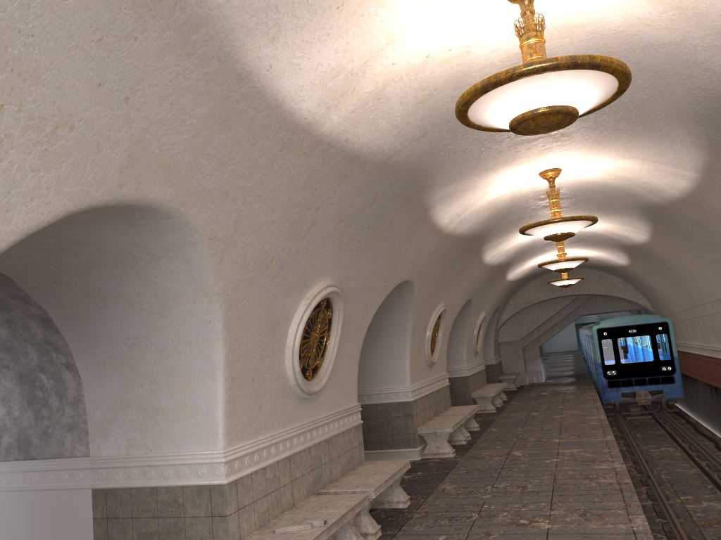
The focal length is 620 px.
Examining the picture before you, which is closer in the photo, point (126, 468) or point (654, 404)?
point (126, 468)

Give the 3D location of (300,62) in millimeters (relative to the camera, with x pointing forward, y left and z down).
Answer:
(3745, 361, -1244)

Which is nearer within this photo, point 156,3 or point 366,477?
point 156,3

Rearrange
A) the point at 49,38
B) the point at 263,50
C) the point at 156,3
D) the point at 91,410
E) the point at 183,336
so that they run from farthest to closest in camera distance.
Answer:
the point at 91,410 > the point at 183,336 > the point at 263,50 > the point at 156,3 > the point at 49,38

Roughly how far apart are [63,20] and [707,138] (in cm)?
587

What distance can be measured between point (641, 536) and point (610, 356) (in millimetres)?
13348

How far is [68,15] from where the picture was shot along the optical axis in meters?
2.51

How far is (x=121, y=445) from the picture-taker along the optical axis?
5208mm

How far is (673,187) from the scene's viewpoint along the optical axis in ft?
27.1

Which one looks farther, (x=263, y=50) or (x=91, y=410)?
(x=91, y=410)

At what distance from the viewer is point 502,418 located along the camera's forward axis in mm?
14566

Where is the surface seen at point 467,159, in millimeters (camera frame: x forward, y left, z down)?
(6876, -1175, -1221)

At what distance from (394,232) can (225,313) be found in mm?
3105

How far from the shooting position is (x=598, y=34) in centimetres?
452

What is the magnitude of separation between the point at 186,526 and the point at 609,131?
18.5ft

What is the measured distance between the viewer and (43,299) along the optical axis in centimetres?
495

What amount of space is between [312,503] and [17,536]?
259 centimetres

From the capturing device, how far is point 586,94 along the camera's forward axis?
137 inches

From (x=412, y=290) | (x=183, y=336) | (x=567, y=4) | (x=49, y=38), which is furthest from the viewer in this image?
(x=412, y=290)

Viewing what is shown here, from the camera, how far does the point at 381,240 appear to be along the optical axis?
7.25 meters

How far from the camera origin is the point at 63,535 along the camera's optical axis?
5303 millimetres

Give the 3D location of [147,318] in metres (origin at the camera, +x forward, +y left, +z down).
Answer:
(4.90, 1.67, 0.38)

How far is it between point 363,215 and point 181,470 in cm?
294
